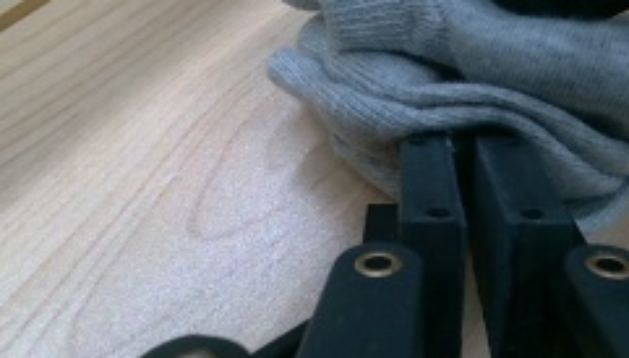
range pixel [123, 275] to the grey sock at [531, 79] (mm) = 84
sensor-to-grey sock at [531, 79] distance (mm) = 80
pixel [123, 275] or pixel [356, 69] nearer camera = pixel [356, 69]
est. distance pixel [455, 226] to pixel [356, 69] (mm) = 34
